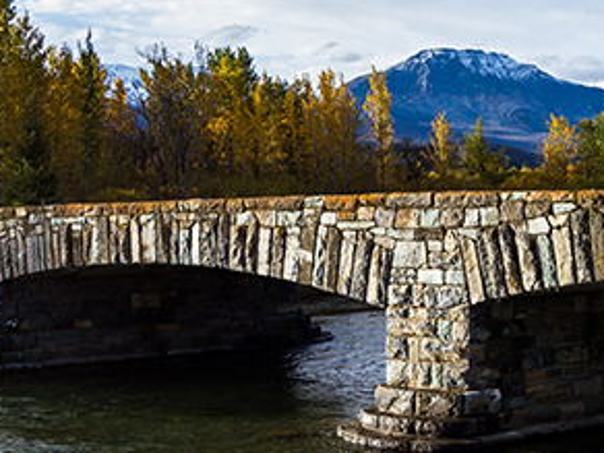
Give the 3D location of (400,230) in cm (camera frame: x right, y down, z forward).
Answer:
(152, 6, 1604)

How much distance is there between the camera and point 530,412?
16033mm

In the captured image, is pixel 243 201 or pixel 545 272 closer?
pixel 545 272

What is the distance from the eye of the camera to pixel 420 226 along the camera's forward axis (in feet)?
51.7

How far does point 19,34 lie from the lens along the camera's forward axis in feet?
153

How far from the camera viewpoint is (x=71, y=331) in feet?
88.7

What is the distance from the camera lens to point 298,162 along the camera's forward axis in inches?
2341

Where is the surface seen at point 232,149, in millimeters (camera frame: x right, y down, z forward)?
(-3417, -4004, 55844)

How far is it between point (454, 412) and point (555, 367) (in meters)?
2.02

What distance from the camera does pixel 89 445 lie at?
18499 mm

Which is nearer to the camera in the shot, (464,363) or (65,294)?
(464,363)

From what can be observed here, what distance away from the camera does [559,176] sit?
213ft

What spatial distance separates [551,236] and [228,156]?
44088 millimetres

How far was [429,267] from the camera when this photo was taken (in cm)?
1566

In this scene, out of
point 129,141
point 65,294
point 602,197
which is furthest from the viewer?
point 129,141

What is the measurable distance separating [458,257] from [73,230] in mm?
10293

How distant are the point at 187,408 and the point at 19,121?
79.7 ft

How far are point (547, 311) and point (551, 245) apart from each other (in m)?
2.13

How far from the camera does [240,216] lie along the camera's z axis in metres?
18.9

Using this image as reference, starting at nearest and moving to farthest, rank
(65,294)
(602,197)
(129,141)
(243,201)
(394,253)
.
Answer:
(602,197) < (394,253) < (243,201) < (65,294) < (129,141)

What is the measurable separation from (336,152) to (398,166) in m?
9.66

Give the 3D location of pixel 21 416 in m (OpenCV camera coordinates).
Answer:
(-5.09, 3.51, 21.19)

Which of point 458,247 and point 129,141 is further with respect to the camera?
point 129,141
